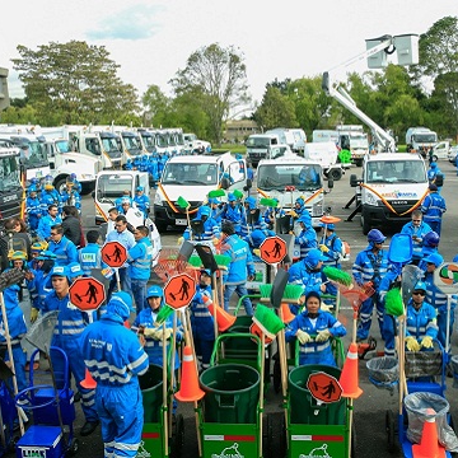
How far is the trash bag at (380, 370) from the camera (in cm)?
591.4
